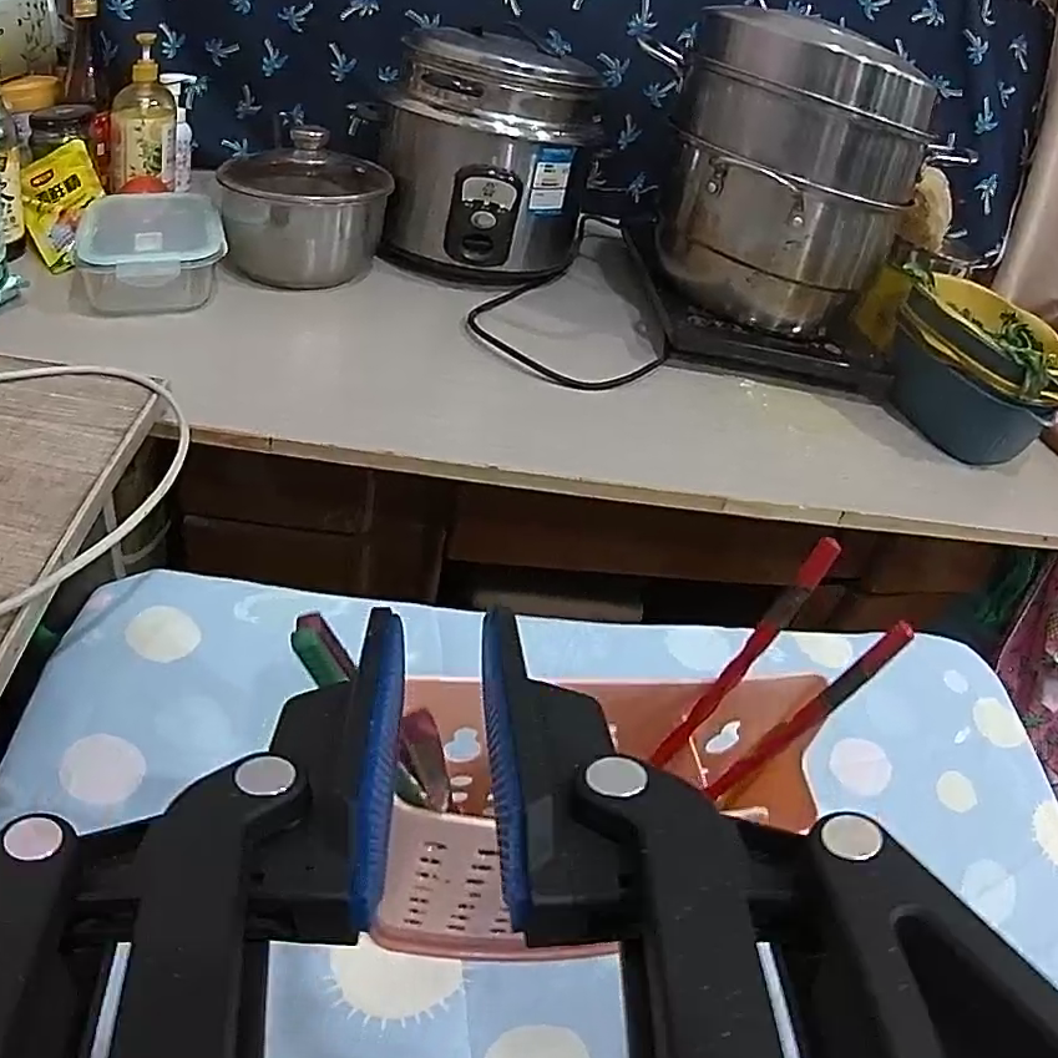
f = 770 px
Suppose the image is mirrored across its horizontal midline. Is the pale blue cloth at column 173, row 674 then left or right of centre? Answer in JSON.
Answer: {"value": "left"}
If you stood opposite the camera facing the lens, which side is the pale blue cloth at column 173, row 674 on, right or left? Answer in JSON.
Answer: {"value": "right"}
